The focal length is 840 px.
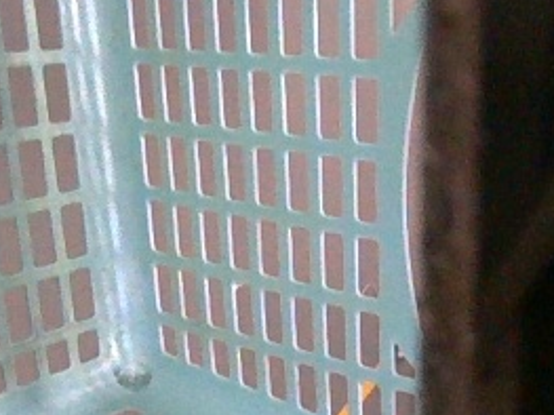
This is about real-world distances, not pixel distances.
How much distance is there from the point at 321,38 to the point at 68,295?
0.155 metres

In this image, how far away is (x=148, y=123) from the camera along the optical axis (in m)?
0.337

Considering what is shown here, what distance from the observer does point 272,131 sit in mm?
296

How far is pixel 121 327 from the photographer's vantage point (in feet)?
1.218

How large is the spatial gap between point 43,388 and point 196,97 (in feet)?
0.443

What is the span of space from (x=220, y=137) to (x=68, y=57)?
0.067 m

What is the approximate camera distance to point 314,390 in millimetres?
311

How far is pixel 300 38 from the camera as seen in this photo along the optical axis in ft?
0.911

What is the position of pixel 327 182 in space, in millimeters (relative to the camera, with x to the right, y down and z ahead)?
(17, -8, 284)

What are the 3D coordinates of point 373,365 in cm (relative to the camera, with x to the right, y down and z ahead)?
(3.3, 5.5, 28.8)

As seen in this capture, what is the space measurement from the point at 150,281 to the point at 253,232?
0.065 meters

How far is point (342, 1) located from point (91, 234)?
151 millimetres

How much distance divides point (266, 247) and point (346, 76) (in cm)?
7.5

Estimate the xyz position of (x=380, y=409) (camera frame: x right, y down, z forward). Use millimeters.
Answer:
(36, 71, 290)

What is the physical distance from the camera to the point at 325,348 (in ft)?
0.995

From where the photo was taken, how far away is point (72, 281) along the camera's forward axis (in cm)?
35.5

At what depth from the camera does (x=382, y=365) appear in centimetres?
28.5

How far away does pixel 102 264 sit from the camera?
0.361 meters
